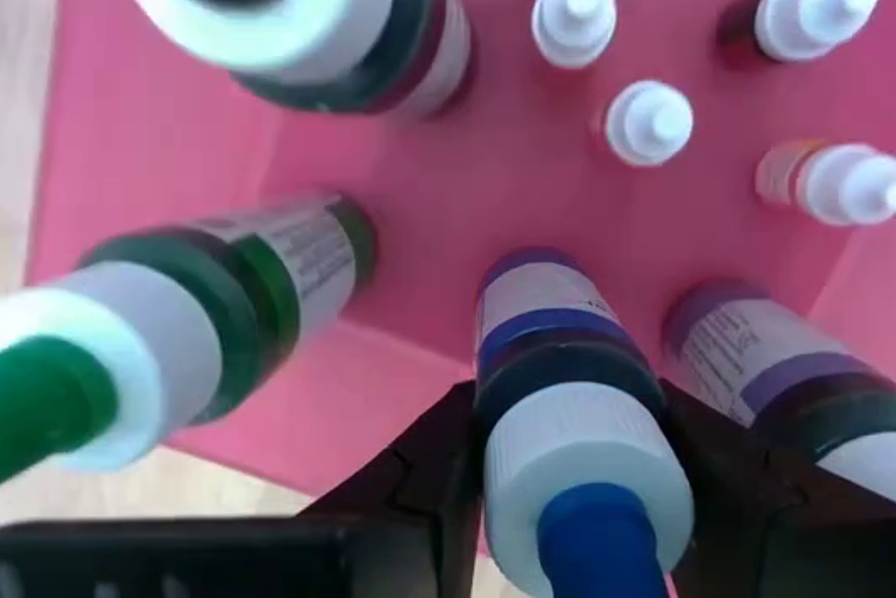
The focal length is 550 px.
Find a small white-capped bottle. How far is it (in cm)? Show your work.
Position in the image: (573, 22)
Edges: (532, 28), (613, 28)
Span in pixels = 613 - 532 = 81 px
True span: about 1.7 cm
Depth = focal length * true span / span in pixels = 550 * 1.7 / 81 = 11.5 cm
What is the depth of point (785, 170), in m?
0.14
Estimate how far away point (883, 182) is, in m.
0.11
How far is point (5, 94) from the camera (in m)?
0.16
